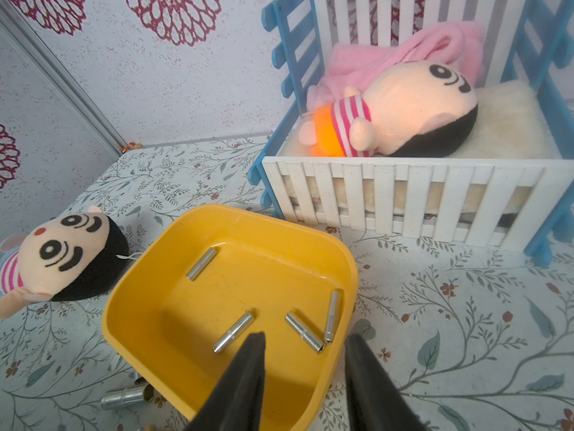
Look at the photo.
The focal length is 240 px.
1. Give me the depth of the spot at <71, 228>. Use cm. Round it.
33 centimetres
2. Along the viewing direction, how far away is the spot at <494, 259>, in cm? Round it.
23 centimetres
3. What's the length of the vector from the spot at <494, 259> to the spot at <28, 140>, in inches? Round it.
36 inches
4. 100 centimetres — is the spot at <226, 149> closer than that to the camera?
Yes
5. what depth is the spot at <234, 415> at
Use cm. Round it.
6 centimetres
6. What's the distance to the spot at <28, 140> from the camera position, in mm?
591 millimetres
